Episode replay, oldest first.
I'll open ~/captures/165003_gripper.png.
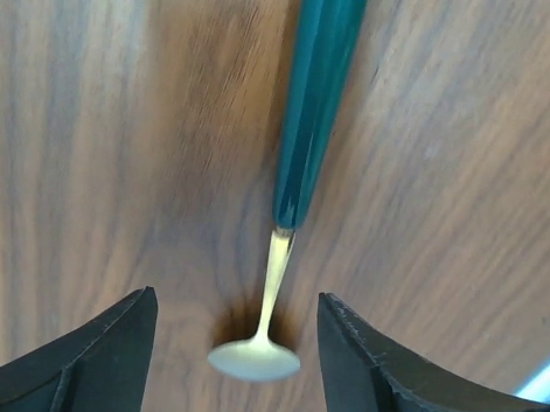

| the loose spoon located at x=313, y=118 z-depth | 125 mm. |
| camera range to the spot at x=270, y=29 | 125 mm. |
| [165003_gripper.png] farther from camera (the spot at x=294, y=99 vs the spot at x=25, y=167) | The spot at x=25, y=167. |
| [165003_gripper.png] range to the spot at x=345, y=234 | 163 mm. |
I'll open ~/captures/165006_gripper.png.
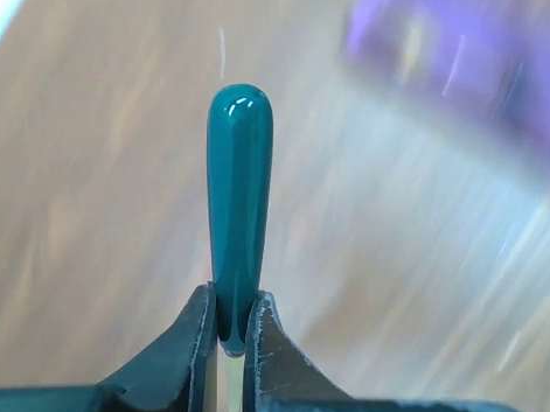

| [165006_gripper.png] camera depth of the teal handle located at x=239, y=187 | 107 mm. |
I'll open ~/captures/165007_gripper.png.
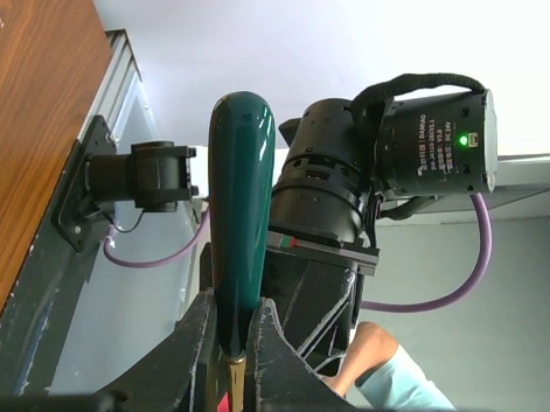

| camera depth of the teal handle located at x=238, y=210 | 108 mm. |
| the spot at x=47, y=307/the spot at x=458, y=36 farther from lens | The spot at x=458, y=36. |
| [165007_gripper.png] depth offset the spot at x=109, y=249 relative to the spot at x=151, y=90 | -203 mm. |
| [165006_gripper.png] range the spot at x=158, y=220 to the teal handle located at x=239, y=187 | 271 mm. |
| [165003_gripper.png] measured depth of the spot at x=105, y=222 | 160 mm. |
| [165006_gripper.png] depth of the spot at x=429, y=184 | 337 mm. |
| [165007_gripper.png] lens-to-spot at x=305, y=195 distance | 252 mm. |
